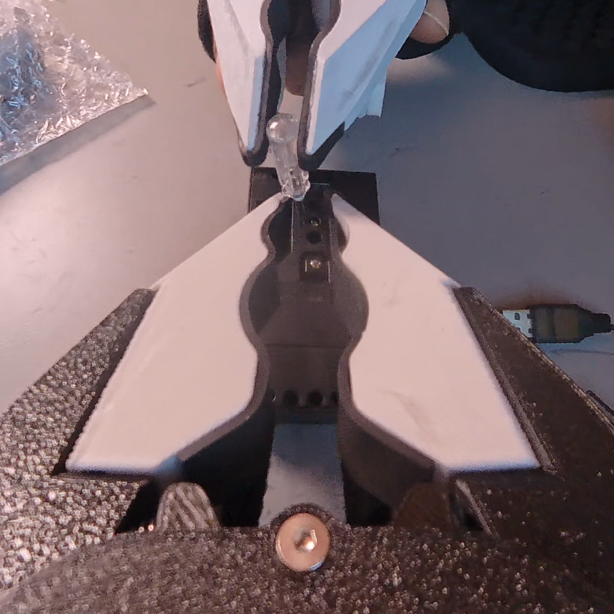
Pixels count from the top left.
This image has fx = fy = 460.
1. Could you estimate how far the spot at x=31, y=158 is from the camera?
The distance between the lens and the spot at x=31, y=158 is 21.9 cm.
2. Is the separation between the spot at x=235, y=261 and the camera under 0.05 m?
Nope.
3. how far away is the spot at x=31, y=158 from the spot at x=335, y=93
Taking depth into account, the spot at x=335, y=93 and the spot at x=31, y=158 are 17.8 cm apart.
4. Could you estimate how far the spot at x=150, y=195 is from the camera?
Along the camera's viewing axis, the spot at x=150, y=195 is 21.6 cm out.
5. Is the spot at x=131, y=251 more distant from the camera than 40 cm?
Nope.
